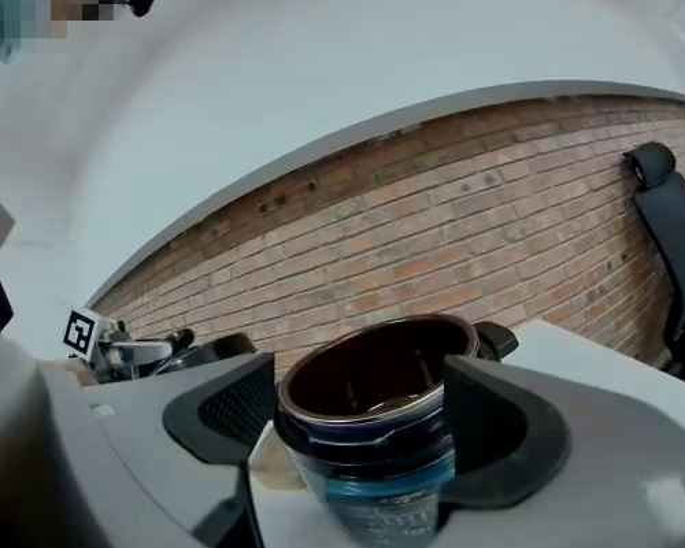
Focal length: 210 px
Estimate the real-world distance between the spot at pixel (365, 234) and the spot at pixel (166, 232).
[a] 10 centimetres
[b] 77 centimetres
[c] 20 centimetres
[d] 39 centimetres
b
Does the gap between the lens and the spot at pixel (365, 234) exceed 120 centimetres?
[a] No
[b] Yes
a
What depth does the camera see the spot at pixel (166, 232) at?
[a] 161 centimetres
[b] 68 centimetres
[c] 104 centimetres
b
What distance is the spot at pixel (337, 288) from the camera at?
[a] 103 centimetres
[b] 168 centimetres
[c] 63 centimetres
c
How far do you reckon the spot at pixel (337, 288) is from the spot at pixel (184, 325)?
[a] 77 centimetres
[b] 148 centimetres
a
